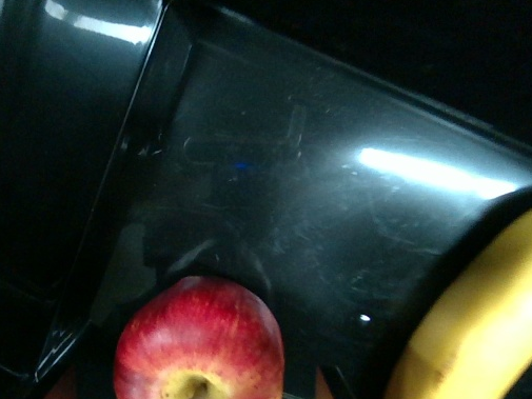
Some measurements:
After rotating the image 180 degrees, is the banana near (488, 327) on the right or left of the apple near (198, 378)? left
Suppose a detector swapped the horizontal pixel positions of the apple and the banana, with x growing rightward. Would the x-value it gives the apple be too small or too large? too large
